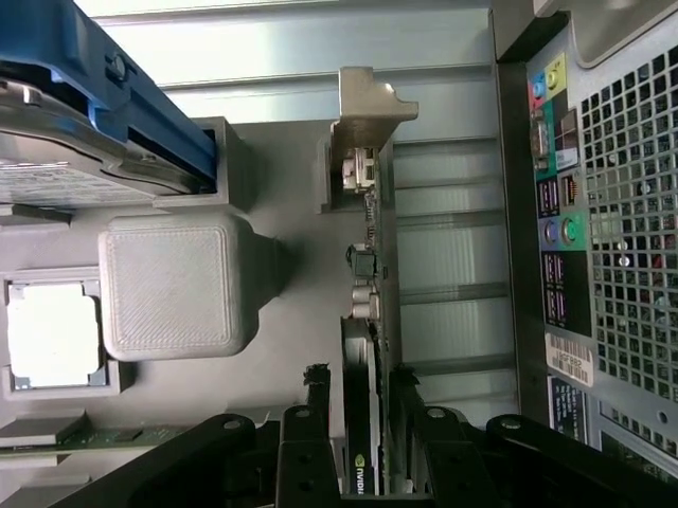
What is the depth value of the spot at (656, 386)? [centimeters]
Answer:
I'd estimate 14.1 centimeters.
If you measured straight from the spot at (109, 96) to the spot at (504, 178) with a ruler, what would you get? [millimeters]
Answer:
Close to 180 millimeters.
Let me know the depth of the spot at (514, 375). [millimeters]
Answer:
It's roughly 225 millimeters from the lens.
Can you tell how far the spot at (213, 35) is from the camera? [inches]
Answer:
Maybe 8.8 inches.
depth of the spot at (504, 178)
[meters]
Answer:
That's 0.210 meters.
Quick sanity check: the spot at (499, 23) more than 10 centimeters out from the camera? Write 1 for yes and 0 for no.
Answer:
1
